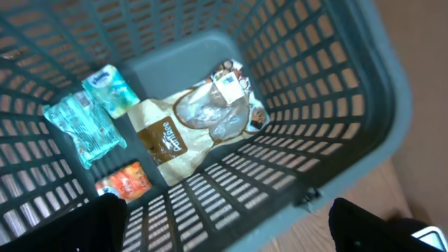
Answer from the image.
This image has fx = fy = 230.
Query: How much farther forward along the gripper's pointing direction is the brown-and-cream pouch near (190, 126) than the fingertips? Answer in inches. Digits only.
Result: 11.2
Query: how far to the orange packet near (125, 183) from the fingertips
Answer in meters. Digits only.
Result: 0.321
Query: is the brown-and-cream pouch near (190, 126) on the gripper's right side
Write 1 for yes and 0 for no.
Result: 0
